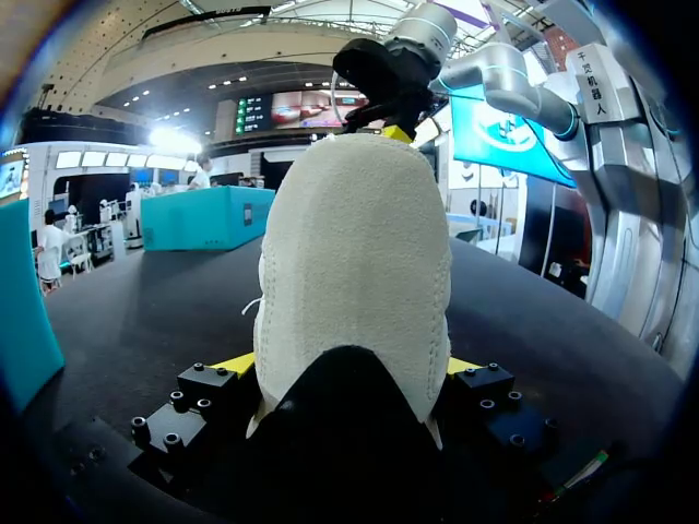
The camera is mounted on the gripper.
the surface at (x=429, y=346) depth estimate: 76 mm
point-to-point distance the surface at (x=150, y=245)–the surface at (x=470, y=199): 4319 mm
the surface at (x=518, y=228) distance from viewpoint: 1583 mm
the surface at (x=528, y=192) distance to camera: 1413 mm
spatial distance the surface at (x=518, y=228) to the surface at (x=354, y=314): 2140 mm
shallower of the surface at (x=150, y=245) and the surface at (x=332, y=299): The surface at (x=332, y=299)
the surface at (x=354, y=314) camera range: 74 mm
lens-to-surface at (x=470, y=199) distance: 3592 mm
